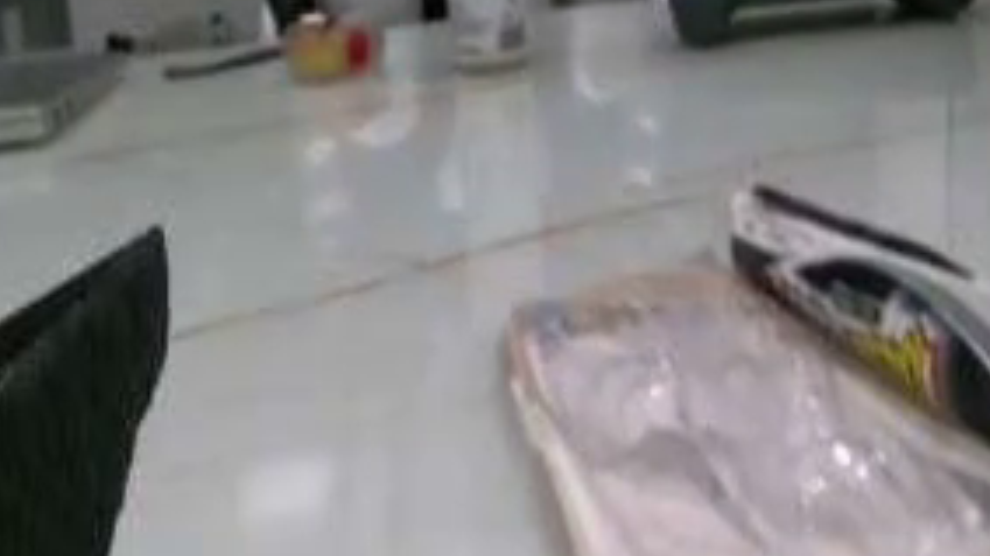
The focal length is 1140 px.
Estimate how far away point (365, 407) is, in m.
0.383
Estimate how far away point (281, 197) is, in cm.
57.6
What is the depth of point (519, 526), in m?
0.317
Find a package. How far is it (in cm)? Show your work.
Position in the image: (785, 477)
Edge pixels: (561, 525), (947, 429)
Size in pixels = √((947 - 561)² + (525 - 429)²) = 398 px
True size ≈ 11.2 cm
Distance from the camera = focal length × true size / size in pixels = 1140 × 11.2 / 398 = 32.1 cm
